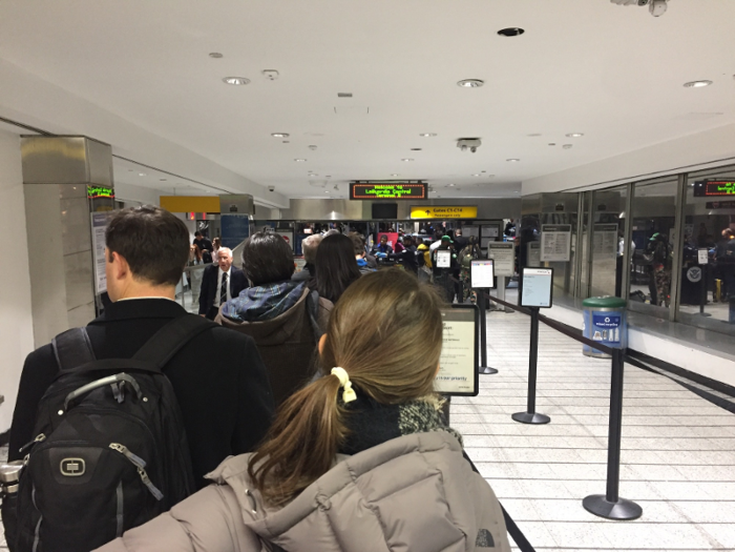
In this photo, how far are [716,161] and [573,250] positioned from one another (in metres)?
5.49

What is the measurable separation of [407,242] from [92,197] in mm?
9828

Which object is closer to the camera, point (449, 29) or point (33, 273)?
point (449, 29)

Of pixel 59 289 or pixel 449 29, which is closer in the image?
pixel 449 29

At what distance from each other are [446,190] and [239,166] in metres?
8.68

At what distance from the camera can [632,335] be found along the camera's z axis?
7.88m

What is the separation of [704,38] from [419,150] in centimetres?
512

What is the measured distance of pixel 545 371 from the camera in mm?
6688

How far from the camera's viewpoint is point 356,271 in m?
3.10

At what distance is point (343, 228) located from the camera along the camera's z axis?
23.5m

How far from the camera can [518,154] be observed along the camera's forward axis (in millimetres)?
8570

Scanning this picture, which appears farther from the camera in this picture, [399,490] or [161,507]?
[161,507]

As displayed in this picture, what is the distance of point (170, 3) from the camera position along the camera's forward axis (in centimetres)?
279

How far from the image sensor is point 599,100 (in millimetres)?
4910

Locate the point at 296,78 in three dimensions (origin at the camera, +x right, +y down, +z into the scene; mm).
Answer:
(-564, -1570, 4164)

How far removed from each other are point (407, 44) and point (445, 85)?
3.50 ft

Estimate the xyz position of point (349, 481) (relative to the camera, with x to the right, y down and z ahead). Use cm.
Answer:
(-3, 33, 85)

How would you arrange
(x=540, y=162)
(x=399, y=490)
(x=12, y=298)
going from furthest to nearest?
(x=540, y=162)
(x=12, y=298)
(x=399, y=490)

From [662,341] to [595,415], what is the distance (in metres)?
2.87

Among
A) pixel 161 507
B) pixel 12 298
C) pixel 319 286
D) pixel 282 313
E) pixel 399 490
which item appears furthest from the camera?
pixel 12 298

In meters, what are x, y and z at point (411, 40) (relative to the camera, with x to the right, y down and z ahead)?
(0.28, -1.51, 3.35)

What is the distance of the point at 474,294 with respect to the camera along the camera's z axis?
1157 centimetres

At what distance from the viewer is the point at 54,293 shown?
4652 millimetres
